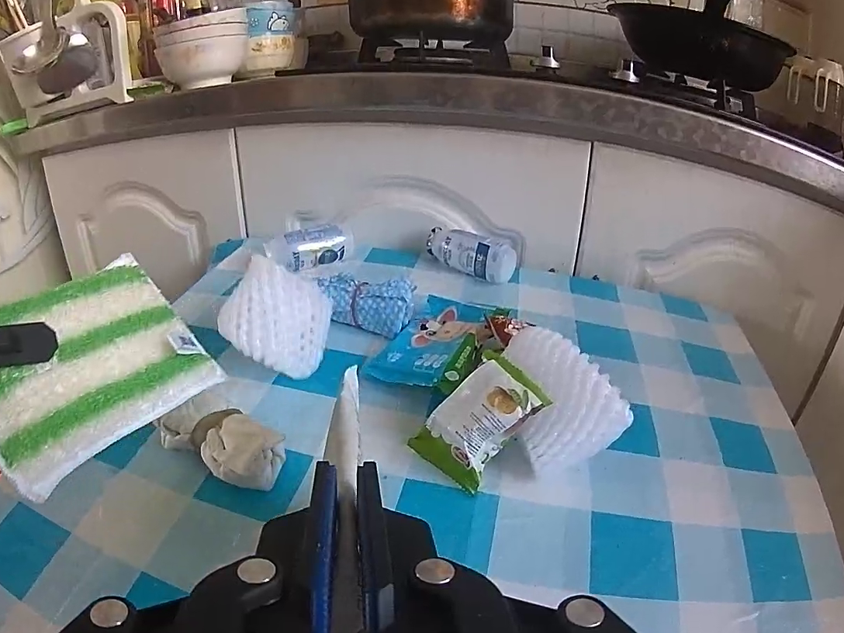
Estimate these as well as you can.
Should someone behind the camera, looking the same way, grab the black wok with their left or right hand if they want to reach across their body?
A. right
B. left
B. left
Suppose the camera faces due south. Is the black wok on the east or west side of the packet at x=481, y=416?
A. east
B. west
B. west
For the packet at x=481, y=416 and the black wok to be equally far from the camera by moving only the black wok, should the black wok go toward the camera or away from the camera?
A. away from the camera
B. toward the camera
B. toward the camera
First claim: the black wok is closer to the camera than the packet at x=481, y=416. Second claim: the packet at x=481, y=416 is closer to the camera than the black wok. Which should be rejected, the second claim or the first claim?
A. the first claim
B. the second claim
A. the first claim
